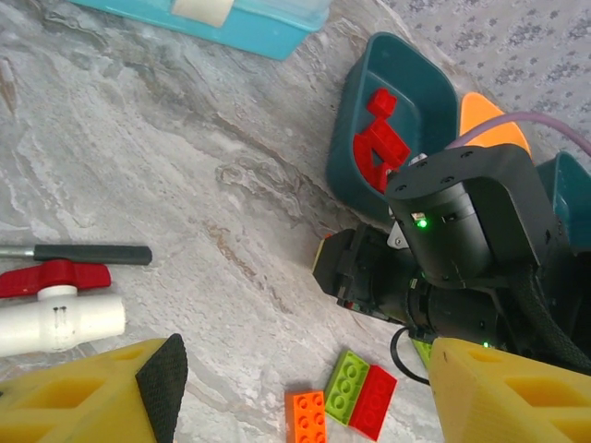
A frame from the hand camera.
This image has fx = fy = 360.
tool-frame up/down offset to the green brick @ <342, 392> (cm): down 23.2
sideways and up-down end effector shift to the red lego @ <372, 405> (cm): right 6.9 / down 24.7
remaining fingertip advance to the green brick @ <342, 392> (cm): 17.9
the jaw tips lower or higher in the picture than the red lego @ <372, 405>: higher
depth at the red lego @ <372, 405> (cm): 35.7
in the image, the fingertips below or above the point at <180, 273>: below
